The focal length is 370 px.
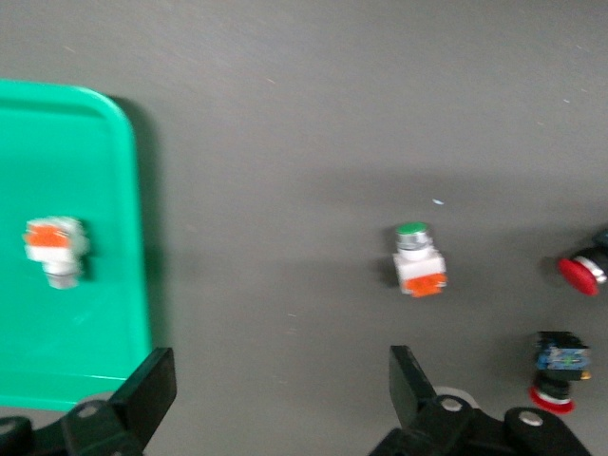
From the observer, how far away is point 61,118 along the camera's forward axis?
1.041 feet

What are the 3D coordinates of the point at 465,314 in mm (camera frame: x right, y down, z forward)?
(159, 83, 368)

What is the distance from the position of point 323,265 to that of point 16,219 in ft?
0.981

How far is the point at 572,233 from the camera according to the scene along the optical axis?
1.101 feet

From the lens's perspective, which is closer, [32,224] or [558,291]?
[32,224]

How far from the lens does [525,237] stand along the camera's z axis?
33.8 cm

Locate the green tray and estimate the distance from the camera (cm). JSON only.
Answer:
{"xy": [123, 237], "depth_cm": 32.2}

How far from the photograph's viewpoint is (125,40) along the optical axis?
0.296 metres

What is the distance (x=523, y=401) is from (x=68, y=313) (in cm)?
50.0

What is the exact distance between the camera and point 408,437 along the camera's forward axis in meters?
0.085

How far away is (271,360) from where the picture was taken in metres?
0.396

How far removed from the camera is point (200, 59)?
0.299 meters

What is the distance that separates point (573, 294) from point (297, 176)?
11.49 inches

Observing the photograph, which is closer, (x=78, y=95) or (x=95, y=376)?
(x=78, y=95)

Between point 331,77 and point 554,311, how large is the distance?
1.023 ft

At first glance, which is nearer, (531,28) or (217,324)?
(531,28)

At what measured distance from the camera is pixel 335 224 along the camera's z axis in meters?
0.342

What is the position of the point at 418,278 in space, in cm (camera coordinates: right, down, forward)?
(9.9, 4.1, 32.5)
